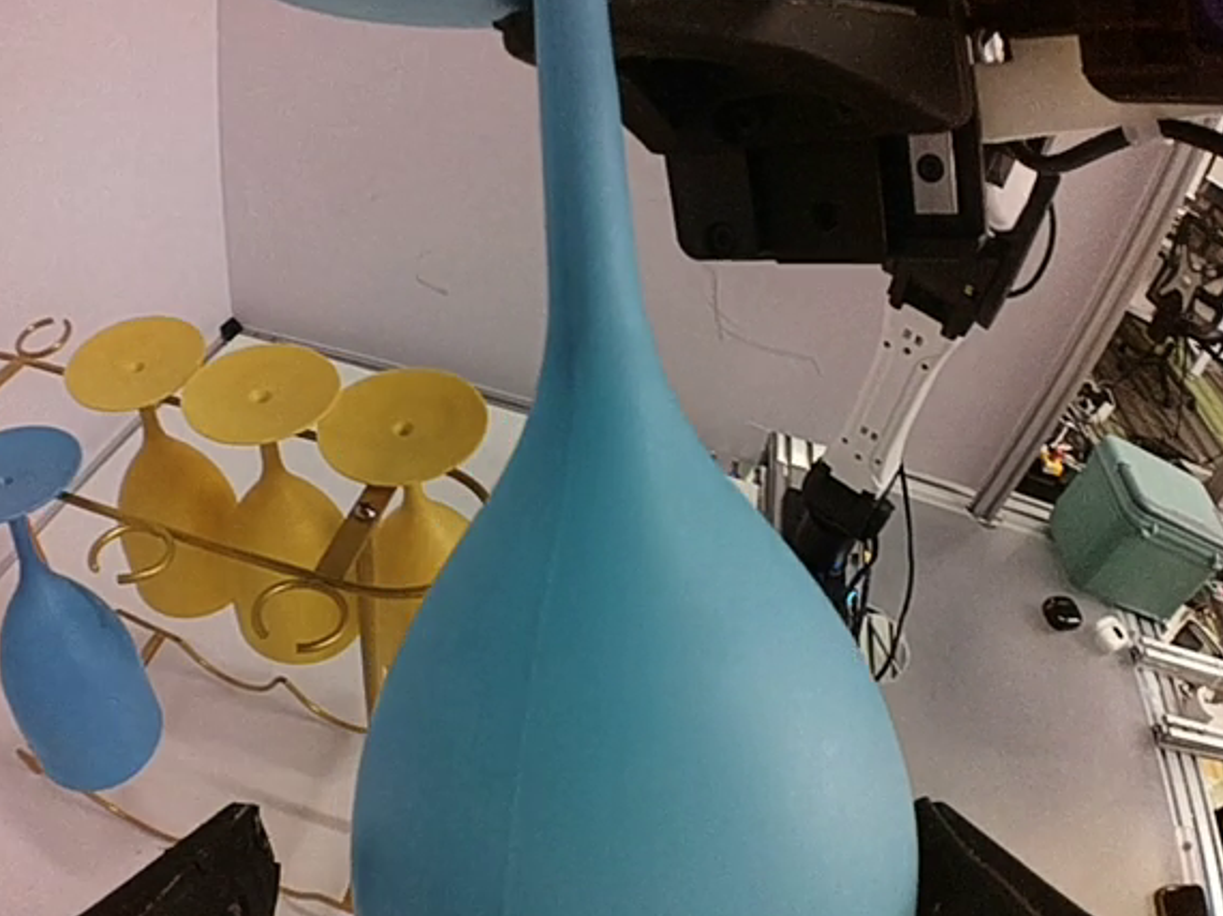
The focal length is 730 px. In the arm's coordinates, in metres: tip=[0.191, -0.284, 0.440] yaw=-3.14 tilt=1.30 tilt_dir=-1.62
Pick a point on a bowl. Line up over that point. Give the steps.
Bowl: pixel (634, 687)
Where the gripper would land: (590, 860)
Error right in the image ~ -0.003 m
Error up in the image ~ 0.002 m
Image right, in the arm's axes = (cos(yaw), sin(yaw)) = (cos(-3.14), sin(-3.14)) = (-1.000, -0.002)
Image up, in the arm's axes = (-sin(yaw), cos(yaw)) = (0.002, -1.000)
Move = error right * image right + error up * image up = -0.003 * (-1.000, -0.002) + 0.002 * (0.002, -1.000) = (0.003, -0.002) m
New position = tip + move = (0.191, -0.284) + (0.003, -0.002) = (0.194, -0.286) m
Length of the move = sqrt(0.003**2 + (-0.002)**2) = 0.004 m
Already lined up (within 0.02 m)? 0.004 < 0.02, so yes
